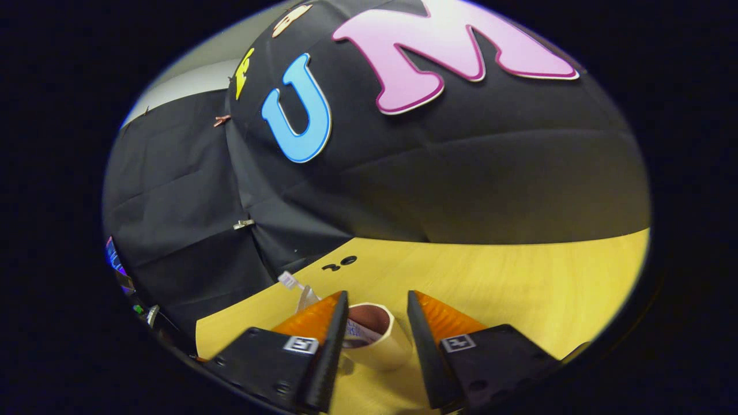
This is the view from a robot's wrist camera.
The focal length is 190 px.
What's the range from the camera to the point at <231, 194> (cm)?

Somewhere near 84.9 cm.

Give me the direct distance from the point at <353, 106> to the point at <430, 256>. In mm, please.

About 367 mm apart.

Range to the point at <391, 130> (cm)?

Looks like 28.5 cm.

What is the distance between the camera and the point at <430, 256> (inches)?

14.0 in from the camera.

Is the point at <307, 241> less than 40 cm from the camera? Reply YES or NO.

NO

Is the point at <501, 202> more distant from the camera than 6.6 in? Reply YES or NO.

YES

